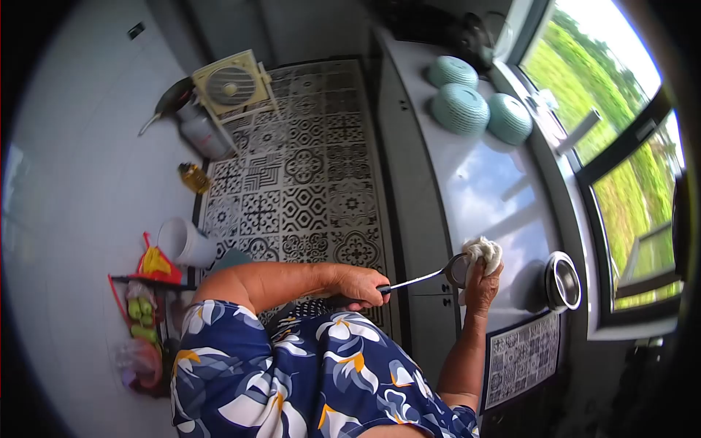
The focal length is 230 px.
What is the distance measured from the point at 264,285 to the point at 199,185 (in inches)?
65.05

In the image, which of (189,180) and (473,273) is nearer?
(473,273)

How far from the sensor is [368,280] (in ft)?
1.225

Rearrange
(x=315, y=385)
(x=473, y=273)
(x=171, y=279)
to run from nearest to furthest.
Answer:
(x=315, y=385) → (x=473, y=273) → (x=171, y=279)

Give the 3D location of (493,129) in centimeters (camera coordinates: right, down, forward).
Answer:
(61.7, -39.7, 73.1)

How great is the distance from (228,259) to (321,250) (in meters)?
0.666

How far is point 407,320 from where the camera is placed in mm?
1247

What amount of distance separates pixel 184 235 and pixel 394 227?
132.1 cm

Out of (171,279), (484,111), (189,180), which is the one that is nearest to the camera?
(484,111)

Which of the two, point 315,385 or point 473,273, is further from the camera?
point 473,273

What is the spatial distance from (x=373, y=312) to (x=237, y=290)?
112.8 centimetres

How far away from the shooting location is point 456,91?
2.213 feet

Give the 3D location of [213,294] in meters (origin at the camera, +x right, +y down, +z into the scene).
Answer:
(-0.190, 0.101, 0.272)

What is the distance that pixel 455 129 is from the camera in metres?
0.740

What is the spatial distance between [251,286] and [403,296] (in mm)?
1138

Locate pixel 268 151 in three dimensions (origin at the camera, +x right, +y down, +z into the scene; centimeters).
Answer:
(-63.2, -59.1, 169.2)

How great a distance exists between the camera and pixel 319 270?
1.172ft

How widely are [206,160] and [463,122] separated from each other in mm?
2031

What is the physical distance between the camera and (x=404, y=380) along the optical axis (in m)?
0.222

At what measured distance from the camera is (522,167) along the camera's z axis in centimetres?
80.5

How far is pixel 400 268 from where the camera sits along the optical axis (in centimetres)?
135.3

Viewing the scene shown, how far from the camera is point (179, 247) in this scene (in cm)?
109.2
